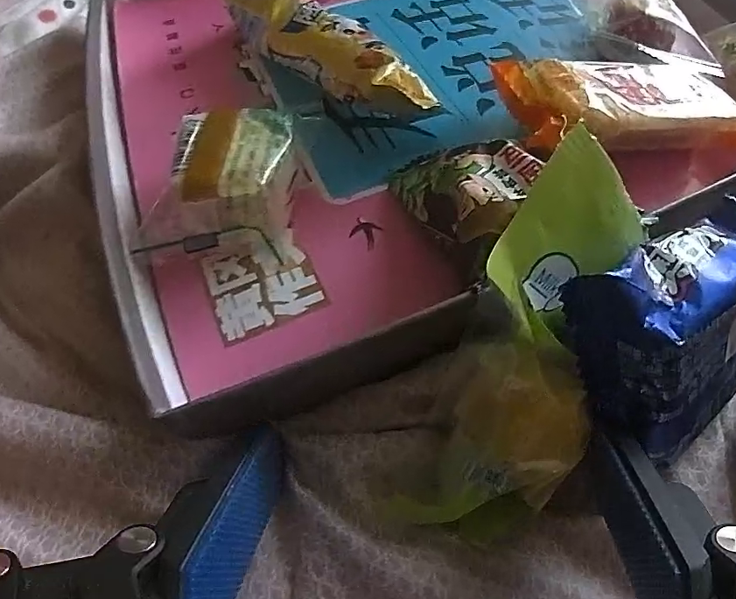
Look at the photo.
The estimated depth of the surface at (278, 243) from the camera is 6 inches.
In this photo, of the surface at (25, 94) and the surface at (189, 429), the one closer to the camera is the surface at (189, 429).
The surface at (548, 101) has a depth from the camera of 6 inches.
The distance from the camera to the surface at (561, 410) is 4 inches.
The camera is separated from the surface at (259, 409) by 4 inches.
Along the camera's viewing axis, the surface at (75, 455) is 4 inches out.
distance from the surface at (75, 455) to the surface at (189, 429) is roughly 1 inch
